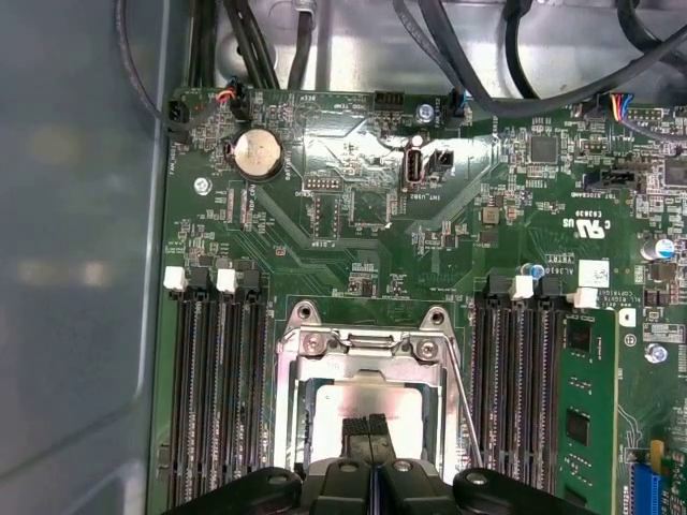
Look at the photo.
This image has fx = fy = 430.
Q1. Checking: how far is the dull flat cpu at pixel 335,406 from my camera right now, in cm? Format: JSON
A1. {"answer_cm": 16.9}

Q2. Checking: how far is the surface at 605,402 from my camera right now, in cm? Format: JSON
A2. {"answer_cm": 14.8}

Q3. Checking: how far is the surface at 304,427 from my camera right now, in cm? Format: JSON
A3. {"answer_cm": 17.5}

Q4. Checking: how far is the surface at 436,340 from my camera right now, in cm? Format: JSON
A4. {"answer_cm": 17.3}

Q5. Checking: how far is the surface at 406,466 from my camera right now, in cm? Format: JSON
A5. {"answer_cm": 11.2}

